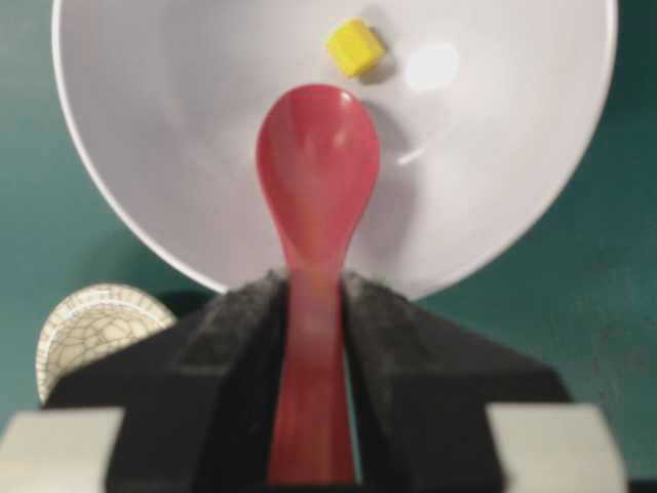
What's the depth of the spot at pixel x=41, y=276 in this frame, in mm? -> 269
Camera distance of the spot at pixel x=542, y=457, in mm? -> 71
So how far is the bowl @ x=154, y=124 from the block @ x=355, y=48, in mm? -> 71
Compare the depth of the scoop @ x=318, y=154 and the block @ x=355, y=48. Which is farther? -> block
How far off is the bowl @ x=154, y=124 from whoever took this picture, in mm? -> 214
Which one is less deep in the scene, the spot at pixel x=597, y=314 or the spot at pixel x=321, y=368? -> spot at pixel x=321, y=368
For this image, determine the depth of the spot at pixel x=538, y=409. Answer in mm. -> 78
